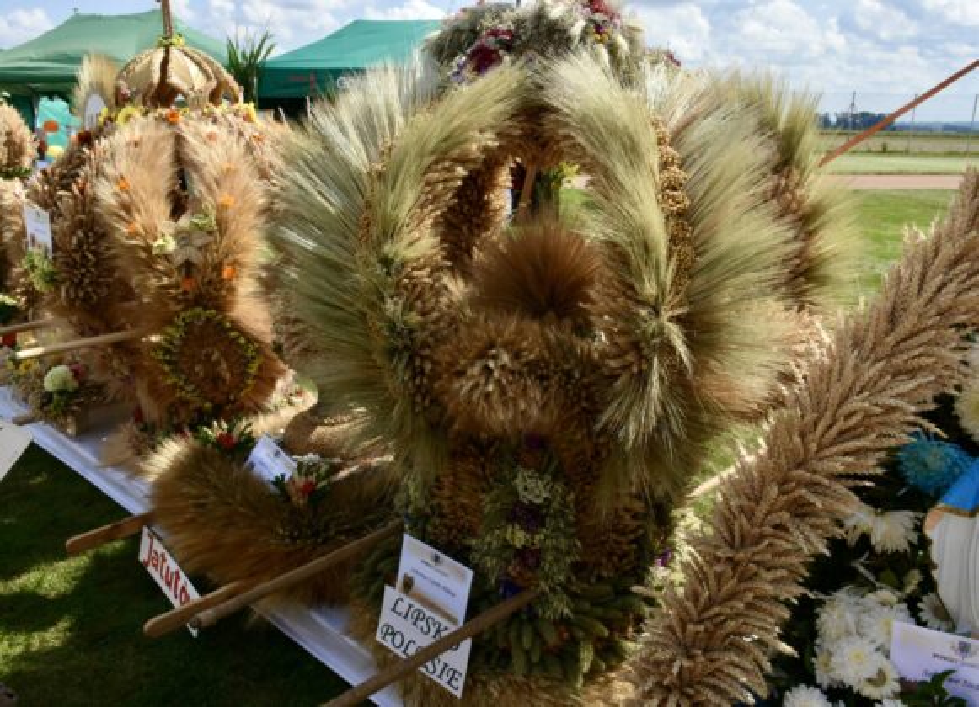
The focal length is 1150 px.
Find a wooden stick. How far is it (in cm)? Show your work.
Location: (295, 576)
Edges: (191, 625), (403, 524)
Size in the image = sqrt((403 - 191)^2 + (625 - 524)^2) = 235 px
Real size: about 53.8 cm
Depth = focal length * real size / size in the image = 1150 * 53.8 / 235 = 263.3 cm
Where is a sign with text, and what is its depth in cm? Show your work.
Location: (428, 611)
Edges: (413, 537), (455, 696)
Size in the image = sqrt((455 - 413)^2 + (696 - 537)^2) = 164 px
Real size: about 38.6 cm
Depth = focal length * real size / size in the image = 1150 * 38.6 / 164 = 270.7 cm
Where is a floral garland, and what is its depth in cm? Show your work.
Location: (529, 536)
Edges: (521, 465), (541, 615)
Size in the image = sqrt((541 - 521)^2 + (615 - 465)^2) = 151 px
Real size: about 34.1 cm
Depth = focal length * real size / size in the image = 1150 * 34.1 / 151 = 259.7 cm
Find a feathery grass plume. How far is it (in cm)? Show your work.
Location: (647, 300)
Edges: (651, 74), (678, 492)
Size in the image = sqrt((678 - 651)^2 + (492 - 74)^2) = 419 px
Real size: about 81.1 cm
Depth = focal length * real size / size in the image = 1150 * 81.1 / 419 = 222.6 cm
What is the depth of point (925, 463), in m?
1.963
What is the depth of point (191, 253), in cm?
364.7
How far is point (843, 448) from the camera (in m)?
1.923
